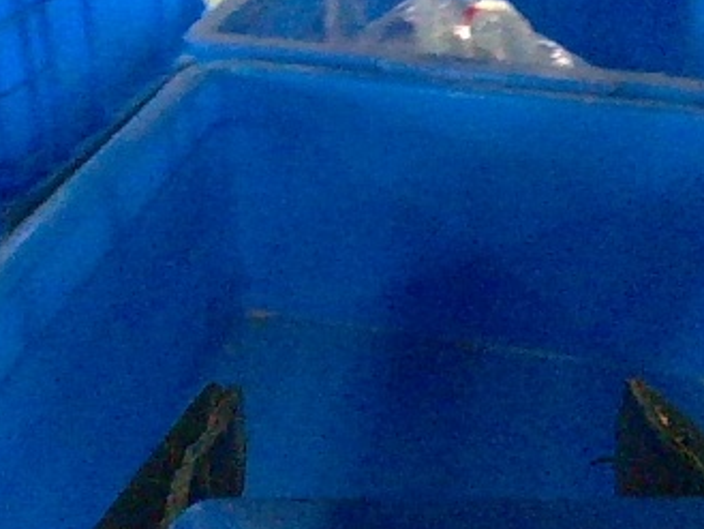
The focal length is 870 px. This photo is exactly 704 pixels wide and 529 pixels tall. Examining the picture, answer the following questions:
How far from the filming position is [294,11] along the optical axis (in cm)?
62.1

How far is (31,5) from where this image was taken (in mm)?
610

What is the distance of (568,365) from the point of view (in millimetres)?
489

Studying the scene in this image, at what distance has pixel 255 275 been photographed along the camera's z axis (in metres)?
0.512

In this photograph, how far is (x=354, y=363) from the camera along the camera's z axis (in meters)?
0.490

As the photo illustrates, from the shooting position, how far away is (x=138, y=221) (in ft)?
1.238

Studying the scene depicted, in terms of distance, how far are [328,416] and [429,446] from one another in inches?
2.17

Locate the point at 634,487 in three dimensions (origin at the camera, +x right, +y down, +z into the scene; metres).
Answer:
(0.028, 0.022, 0.086)

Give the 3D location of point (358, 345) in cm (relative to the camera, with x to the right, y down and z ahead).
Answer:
(0.4, 4.6, 50.1)

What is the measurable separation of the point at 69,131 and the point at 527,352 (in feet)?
1.339

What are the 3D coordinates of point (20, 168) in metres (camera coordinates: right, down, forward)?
(-0.240, -0.070, 0.625)

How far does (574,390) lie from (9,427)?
0.297m

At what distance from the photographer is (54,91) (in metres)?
0.657

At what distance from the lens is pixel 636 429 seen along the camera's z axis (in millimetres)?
86

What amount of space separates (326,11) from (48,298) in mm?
439

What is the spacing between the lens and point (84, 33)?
2.263 feet

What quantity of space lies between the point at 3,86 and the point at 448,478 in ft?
1.313

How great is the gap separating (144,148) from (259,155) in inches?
4.00
